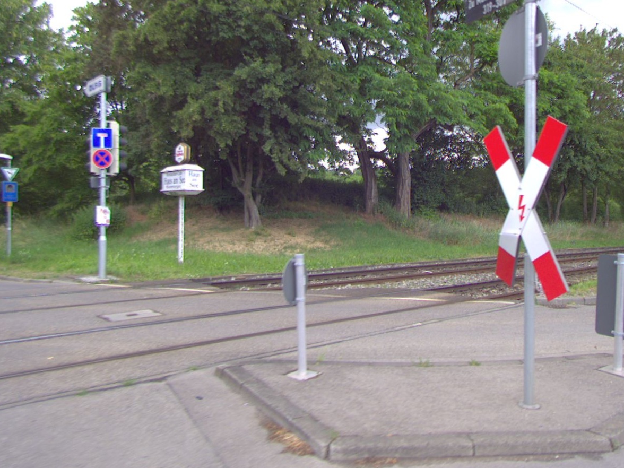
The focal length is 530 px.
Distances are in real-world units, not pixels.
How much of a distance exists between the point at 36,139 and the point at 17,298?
20.5 meters

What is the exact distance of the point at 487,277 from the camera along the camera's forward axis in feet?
46.9

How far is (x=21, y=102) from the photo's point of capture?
95.4ft

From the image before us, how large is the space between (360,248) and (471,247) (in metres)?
5.47

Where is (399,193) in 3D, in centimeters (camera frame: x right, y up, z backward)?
(444, 198, -2623)

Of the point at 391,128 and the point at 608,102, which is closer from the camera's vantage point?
the point at 391,128

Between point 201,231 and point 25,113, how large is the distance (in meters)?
14.5

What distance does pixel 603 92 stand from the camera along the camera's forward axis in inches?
1240

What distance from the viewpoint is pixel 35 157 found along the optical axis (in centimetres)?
2750

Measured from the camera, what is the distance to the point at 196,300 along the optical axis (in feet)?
30.7

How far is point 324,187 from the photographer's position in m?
29.3

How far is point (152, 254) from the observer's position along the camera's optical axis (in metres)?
16.9

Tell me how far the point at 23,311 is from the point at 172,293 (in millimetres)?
2582

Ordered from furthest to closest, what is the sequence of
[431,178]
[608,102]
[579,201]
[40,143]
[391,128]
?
[579,201], [608,102], [40,143], [431,178], [391,128]

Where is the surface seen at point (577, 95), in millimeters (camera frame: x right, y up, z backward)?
(14299, 7172, -26957)

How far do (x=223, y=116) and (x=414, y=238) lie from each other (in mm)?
9909

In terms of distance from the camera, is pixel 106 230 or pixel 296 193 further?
pixel 296 193

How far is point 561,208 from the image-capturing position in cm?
3539

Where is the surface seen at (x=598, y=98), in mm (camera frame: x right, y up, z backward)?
(20043, 9110, -34941)

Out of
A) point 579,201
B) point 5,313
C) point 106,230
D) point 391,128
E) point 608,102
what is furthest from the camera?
point 579,201

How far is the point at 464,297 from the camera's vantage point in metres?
10.0

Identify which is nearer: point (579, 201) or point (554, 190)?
point (554, 190)

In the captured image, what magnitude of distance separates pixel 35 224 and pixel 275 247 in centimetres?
1987
